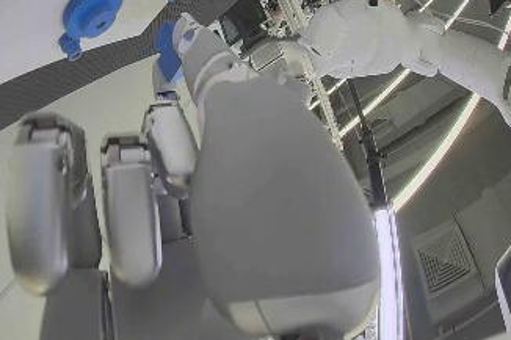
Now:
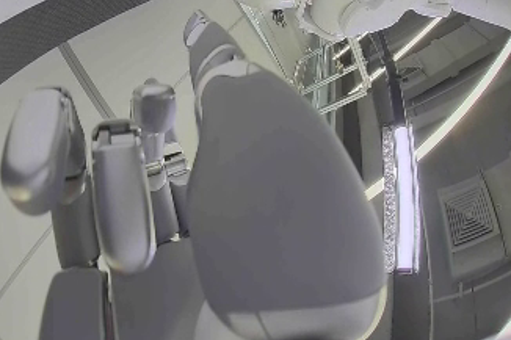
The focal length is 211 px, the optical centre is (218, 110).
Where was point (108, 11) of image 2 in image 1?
[48, 98]
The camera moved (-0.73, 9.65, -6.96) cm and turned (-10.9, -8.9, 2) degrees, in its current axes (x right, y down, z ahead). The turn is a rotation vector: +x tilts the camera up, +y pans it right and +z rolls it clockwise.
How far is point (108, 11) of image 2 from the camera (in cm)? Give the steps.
Same point in image 1: (48, 98)
Lens distortion: too large to triangulate
Depth ≈ 37.1 cm
